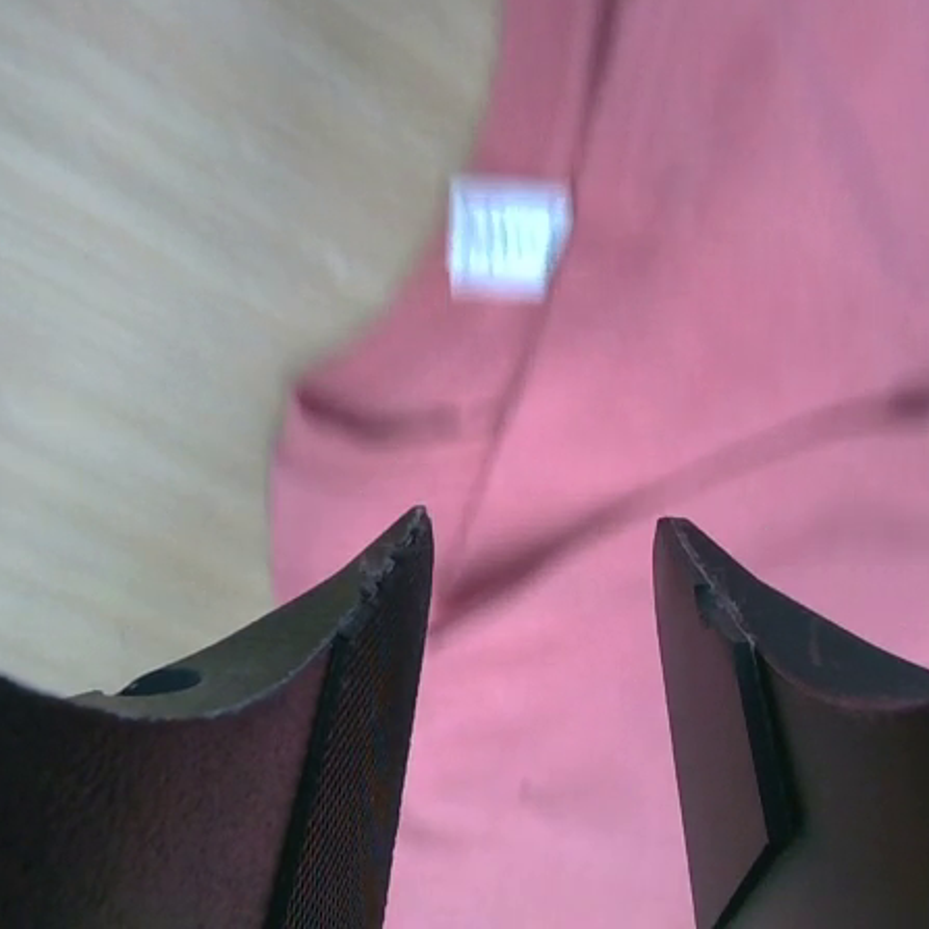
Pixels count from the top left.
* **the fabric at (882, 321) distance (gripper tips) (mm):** 157
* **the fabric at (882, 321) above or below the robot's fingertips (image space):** above
